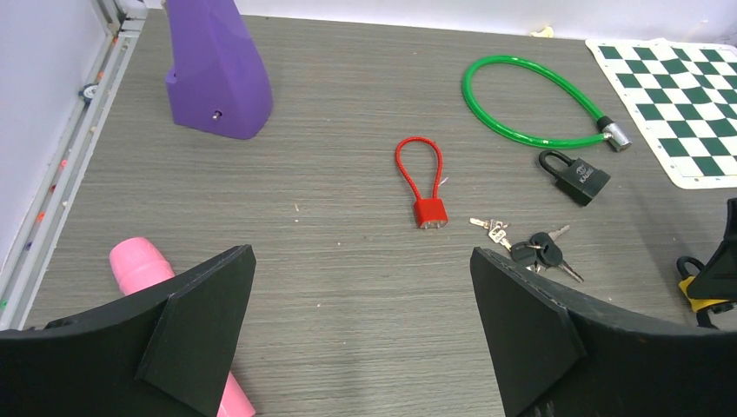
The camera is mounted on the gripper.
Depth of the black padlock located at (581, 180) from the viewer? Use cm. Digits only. 48.2
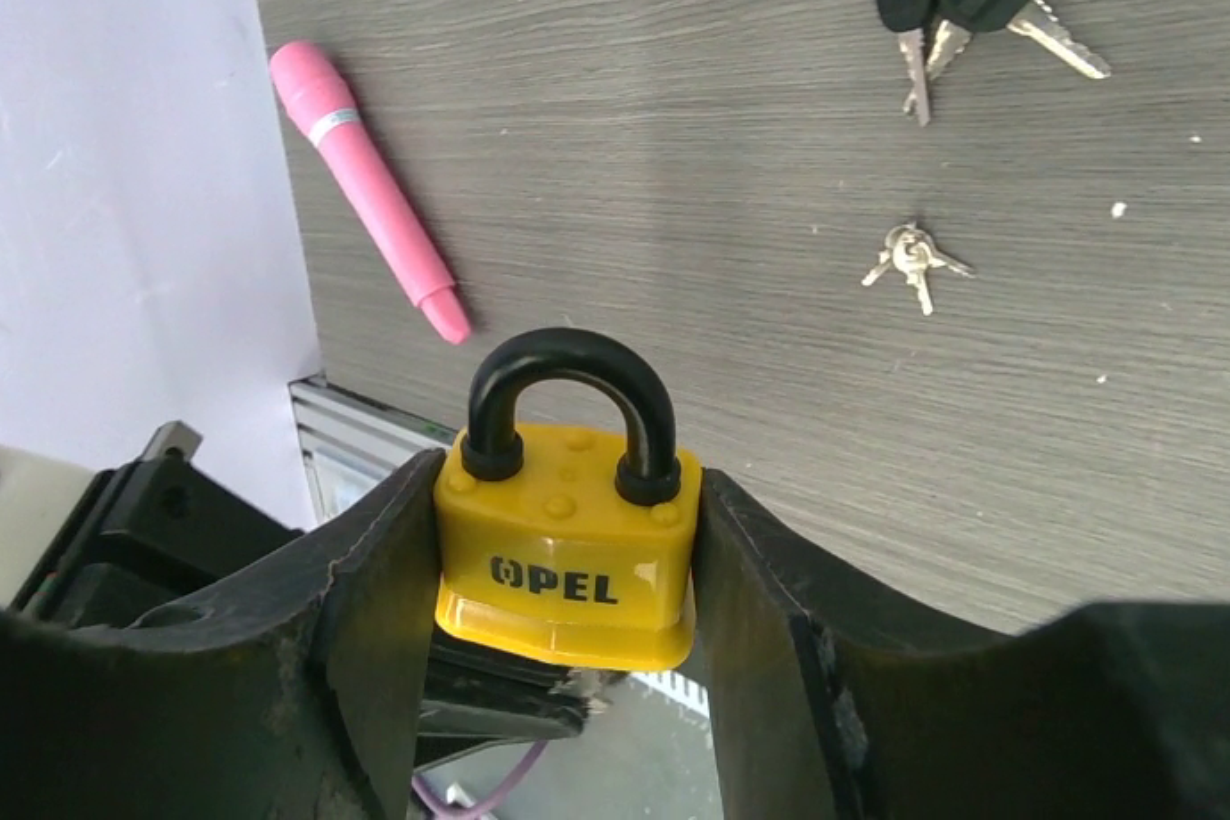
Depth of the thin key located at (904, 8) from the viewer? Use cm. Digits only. 28.3
